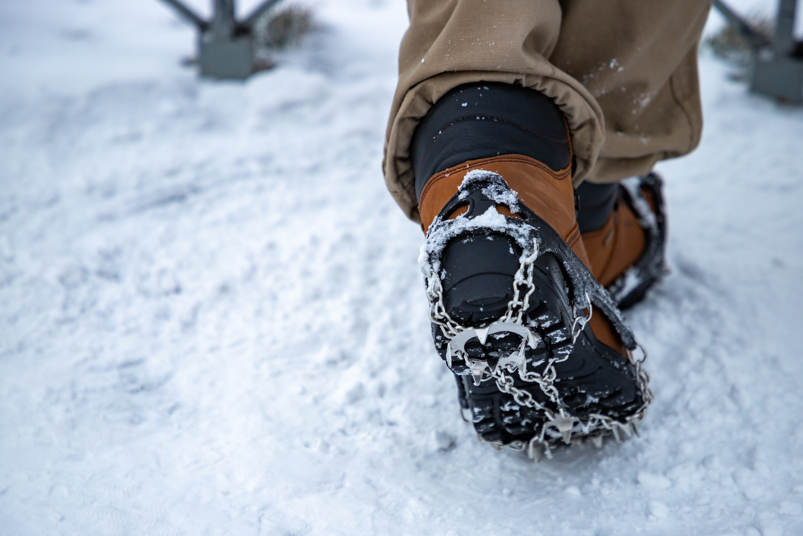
A gripper closing on the black rubber boot sole at 545,316 needs an opening of about 10 centimeters.
The distance between the lens and the black rubber boot sole at 545,316 is 42 centimeters.
